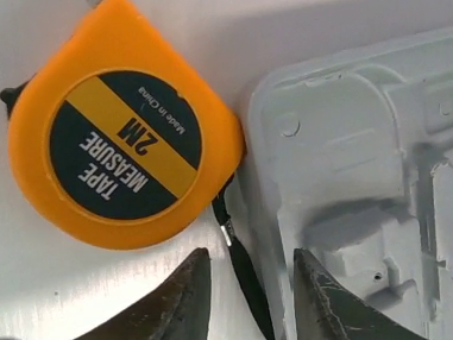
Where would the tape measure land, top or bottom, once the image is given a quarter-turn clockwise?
top
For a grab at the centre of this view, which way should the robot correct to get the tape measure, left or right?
left
